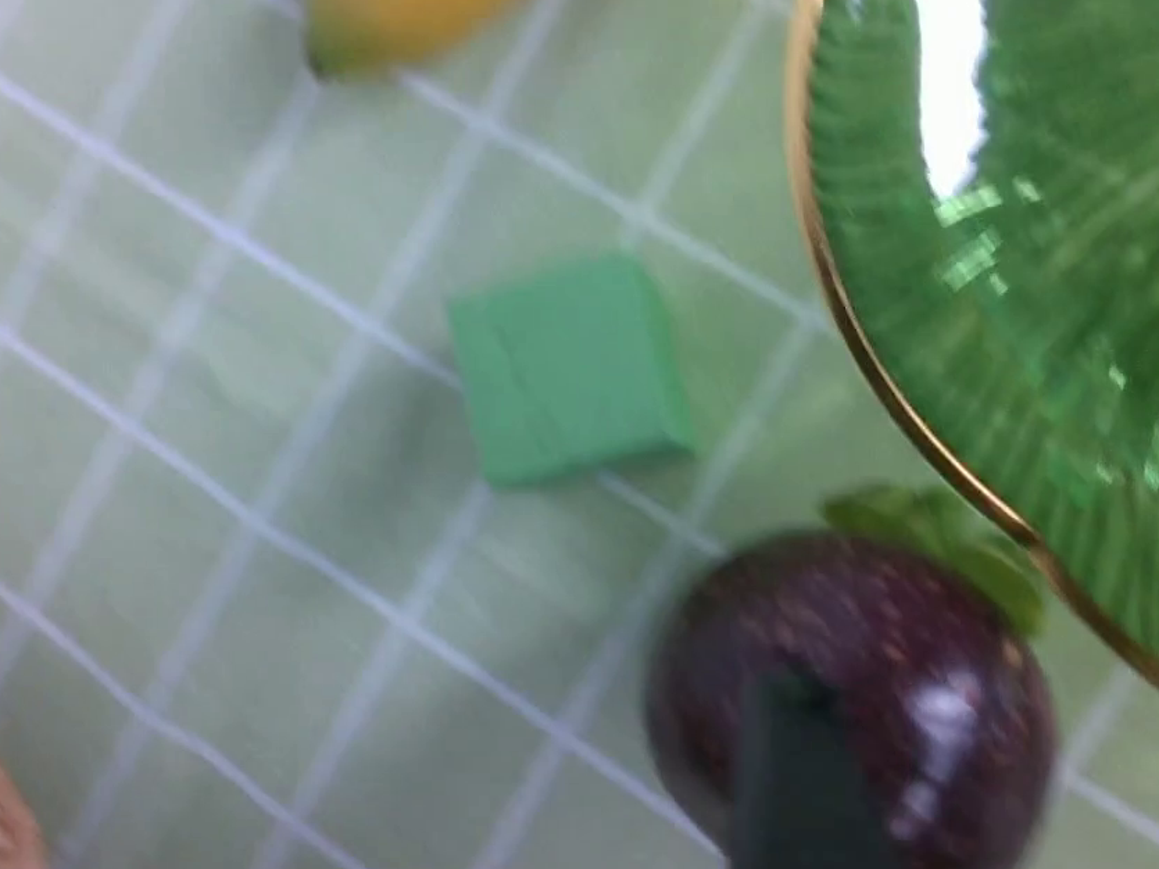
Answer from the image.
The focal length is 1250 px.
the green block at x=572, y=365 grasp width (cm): 4
